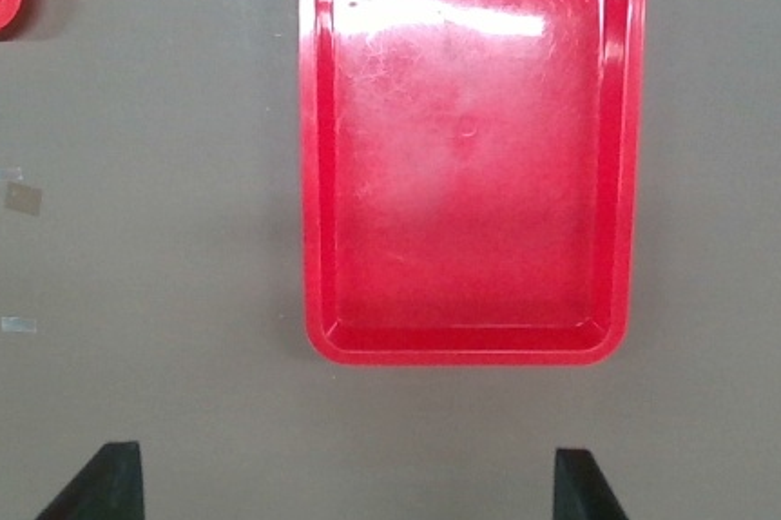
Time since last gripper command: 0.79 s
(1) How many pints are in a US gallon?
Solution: There are 8 US pints in a US gallon.
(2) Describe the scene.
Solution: A shiny, empty container with a raised rim and rounded corners lies on a plain grey surface. Two dark gripper fingers show at the bottom edge, and a few small pieces of what looks like tape are on the left. Part of a red object is just visible in the top left corner.
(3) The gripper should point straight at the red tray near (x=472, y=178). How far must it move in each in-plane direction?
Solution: About 7.3 centimeters right and 3.5 centimeters up.
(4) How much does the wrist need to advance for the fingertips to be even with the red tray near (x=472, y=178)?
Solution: About 42.7 centimeters along the axis.
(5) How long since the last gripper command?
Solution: It has been 0.79 s since the last gripper command.
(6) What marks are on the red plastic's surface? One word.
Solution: Scratches
